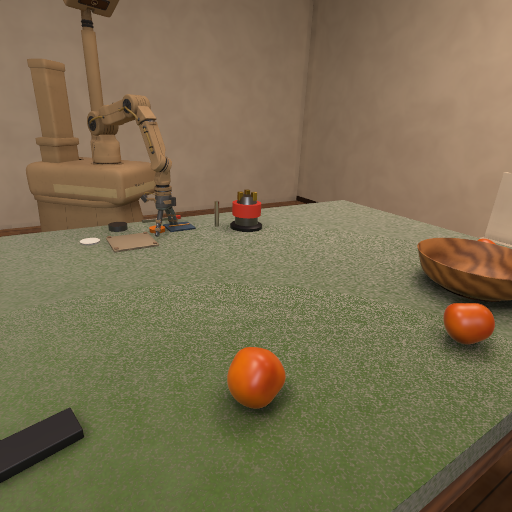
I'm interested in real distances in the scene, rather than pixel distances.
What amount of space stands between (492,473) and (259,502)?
131.9cm

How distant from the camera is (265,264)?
1.01 meters

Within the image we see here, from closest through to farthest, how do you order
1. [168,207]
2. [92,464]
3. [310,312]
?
[92,464] < [310,312] < [168,207]

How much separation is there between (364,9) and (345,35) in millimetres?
334

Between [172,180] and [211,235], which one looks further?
[172,180]

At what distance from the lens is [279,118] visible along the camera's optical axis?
481.6 centimetres

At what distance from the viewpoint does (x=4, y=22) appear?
303.2cm

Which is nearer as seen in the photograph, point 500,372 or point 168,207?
point 500,372

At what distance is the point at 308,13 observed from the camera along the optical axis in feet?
14.82

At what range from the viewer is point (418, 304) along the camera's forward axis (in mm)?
823

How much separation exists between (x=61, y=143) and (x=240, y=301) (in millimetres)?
1054

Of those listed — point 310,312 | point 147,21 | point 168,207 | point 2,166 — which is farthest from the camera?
point 147,21

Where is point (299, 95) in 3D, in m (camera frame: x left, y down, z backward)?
(-0.620, -2.289, -4.862)

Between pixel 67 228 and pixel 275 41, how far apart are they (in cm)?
416.4

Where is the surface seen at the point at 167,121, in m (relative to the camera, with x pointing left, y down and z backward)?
(1.048, -1.593, -4.037)

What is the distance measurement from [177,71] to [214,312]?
155.95 inches

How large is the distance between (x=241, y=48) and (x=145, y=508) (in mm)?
4773

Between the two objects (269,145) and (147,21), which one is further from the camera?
(269,145)

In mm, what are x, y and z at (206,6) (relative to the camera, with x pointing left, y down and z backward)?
(559, -2815, -3846)

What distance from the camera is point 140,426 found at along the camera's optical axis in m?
0.47

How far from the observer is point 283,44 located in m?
4.48

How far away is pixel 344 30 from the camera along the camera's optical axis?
163.72 inches

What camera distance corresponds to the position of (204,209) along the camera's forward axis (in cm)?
467.2
